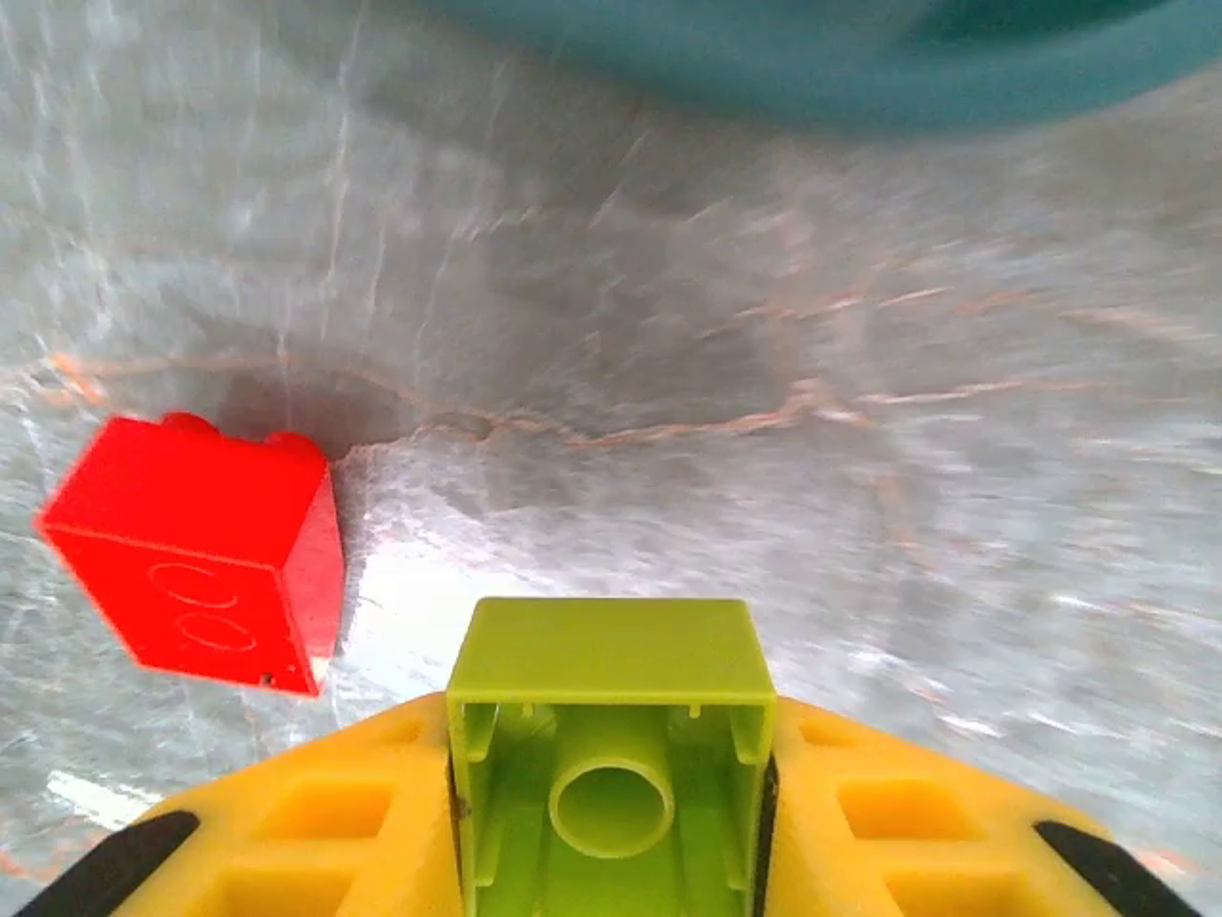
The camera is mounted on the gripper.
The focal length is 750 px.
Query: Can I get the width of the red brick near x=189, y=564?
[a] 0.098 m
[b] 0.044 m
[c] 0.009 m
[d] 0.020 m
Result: b
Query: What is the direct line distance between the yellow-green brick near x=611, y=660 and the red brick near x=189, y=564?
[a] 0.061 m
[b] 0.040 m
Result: a
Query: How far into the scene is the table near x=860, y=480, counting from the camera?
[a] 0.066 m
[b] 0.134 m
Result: b
